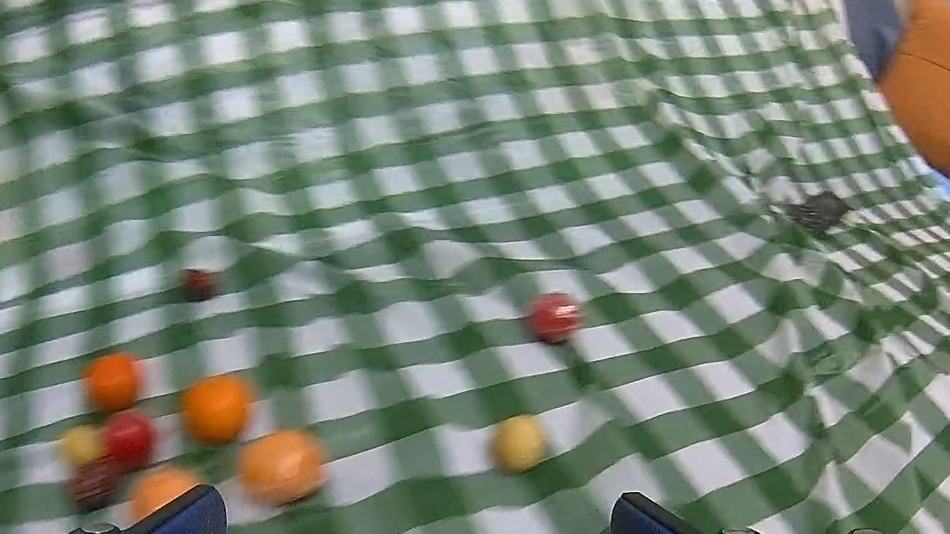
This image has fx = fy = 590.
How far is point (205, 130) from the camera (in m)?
0.478
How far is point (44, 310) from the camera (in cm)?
39.2
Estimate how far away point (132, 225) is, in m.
0.449
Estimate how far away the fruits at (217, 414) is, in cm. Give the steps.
True size ~ 3.7 cm
Opposite edges: (217, 375), (217, 445)
Size in the image = 445 - 375 = 70 px
Distance from the camera = focal length * true size / size in the image = 590 * 3.7 / 70 = 31.2 cm
